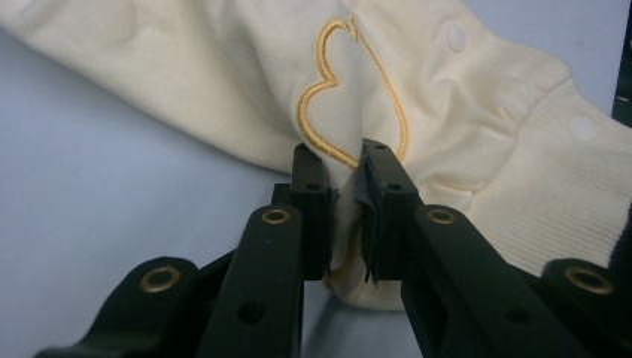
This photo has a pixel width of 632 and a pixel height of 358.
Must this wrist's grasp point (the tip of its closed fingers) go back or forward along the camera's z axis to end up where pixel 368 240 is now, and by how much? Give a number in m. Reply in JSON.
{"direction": "back", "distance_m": 0.022}

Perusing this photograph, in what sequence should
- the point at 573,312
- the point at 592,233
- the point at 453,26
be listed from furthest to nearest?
the point at 453,26, the point at 592,233, the point at 573,312

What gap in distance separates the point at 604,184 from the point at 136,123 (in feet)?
0.513

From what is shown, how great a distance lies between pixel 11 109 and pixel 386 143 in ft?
0.450

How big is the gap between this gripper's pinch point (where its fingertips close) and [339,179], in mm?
14

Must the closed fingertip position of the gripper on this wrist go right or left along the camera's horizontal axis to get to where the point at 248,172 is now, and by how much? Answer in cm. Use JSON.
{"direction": "left", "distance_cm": 2.6}

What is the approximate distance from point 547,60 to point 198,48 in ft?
0.441

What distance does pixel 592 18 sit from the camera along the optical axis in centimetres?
15.5

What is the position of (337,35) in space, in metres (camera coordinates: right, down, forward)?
(0.007, -0.045, 0.100)

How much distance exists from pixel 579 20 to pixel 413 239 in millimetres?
160

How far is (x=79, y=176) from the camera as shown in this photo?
0.110 m

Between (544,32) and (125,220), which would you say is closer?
(125,220)

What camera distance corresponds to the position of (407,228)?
7.7 centimetres

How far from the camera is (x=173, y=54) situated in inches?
4.39

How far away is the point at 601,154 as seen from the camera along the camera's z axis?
4.18 inches

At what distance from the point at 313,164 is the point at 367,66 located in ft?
0.139

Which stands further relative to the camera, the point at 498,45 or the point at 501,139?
the point at 498,45

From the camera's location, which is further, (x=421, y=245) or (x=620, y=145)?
(x=620, y=145)

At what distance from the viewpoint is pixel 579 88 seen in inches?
5.15

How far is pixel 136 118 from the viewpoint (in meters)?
0.111

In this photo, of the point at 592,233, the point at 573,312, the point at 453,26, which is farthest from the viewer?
the point at 453,26

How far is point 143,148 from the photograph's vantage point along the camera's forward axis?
0.377 ft

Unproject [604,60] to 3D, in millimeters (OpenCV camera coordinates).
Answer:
(129, -53, 144)

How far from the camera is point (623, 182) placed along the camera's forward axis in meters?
0.102

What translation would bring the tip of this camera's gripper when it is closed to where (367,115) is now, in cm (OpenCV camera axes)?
(1.3, -1.7, 0.2)

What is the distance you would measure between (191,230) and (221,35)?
6.3 centimetres

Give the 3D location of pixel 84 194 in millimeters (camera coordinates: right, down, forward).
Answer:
(-77, 5, 107)
